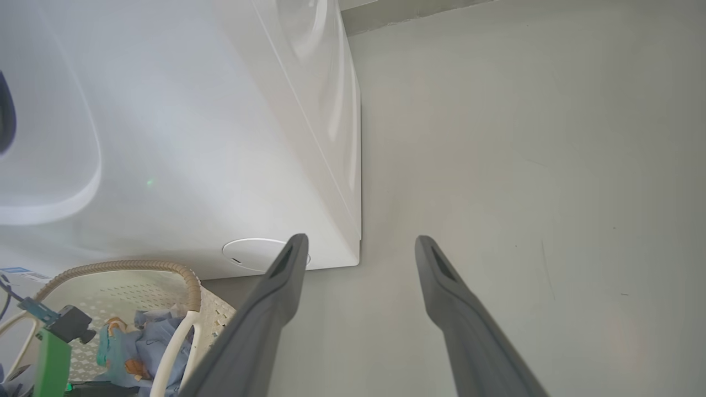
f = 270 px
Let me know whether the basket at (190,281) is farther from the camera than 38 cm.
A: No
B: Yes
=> A: No
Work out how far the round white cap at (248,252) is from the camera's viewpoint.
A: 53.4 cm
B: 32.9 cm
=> B: 32.9 cm
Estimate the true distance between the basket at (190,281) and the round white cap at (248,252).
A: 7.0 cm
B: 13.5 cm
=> A: 7.0 cm
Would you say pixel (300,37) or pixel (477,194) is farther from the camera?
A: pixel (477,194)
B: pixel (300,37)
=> A: pixel (477,194)
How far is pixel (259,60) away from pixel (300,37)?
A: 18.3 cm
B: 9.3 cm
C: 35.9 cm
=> B: 9.3 cm
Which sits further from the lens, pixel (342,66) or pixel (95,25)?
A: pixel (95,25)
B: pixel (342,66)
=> B: pixel (342,66)
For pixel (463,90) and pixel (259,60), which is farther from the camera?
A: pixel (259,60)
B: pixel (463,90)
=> B: pixel (463,90)
